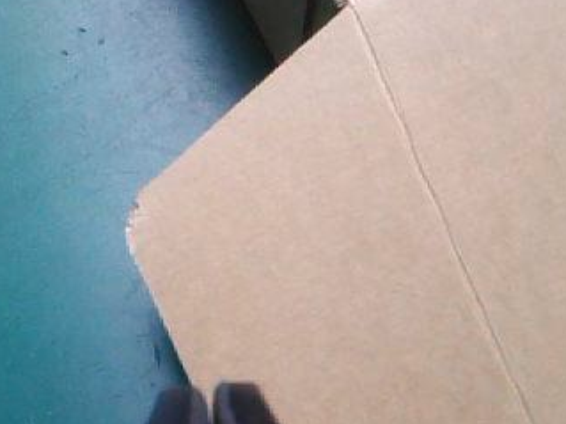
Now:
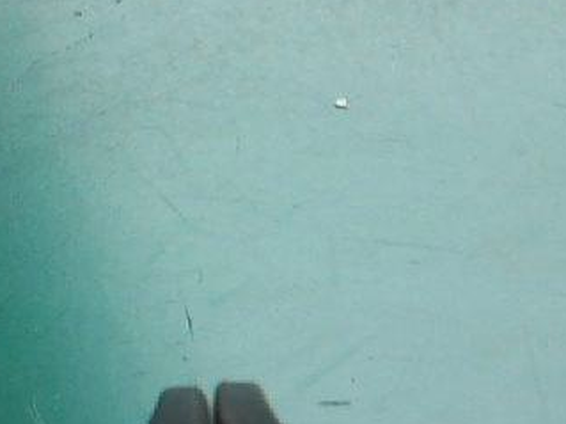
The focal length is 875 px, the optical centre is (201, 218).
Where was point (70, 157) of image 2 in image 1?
[58, 197]
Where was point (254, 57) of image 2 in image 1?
[220, 108]
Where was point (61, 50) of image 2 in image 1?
[50, 90]
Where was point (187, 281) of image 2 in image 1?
[156, 317]
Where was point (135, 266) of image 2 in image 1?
[113, 302]
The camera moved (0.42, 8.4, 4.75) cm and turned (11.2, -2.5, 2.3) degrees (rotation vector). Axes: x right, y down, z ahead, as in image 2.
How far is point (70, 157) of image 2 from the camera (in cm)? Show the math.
Same point in image 1: (58, 197)
Lens distortion: small
With the camera's turn undone = (58, 197) rotated by (-11.2, 2.5, -2.3) degrees = (98, 374)
Shift in y = 374 − 157 = 217 px
Pixels from centre = 374 − 218 = 156 px
Depth = (focal length × move down − pixels from centre × move ahead) / shift = (875 × 8.4 − 156 × 4.75) / 217 = (7350 − 741) / 217 = 6609 / 217 = 30.5 cm
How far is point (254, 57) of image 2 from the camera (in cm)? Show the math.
Same point in image 1: (220, 108)
Lens distortion: small
With the camera's turn undone = (220, 108) rotated by (-11.2, 2.5, -2.3) degrees = (257, 278)
Shift in y = 278 − 57 = 221 px
Pixels from centre = 278 − 218 = 60 px
Depth = (focal length × move down − pixels from centre × move ahead) / shift = (875 × 8.4 − 60 × 4.75) / 221 = (7350 − 285) / 221 = 7065 / 221 = 32.0 cm
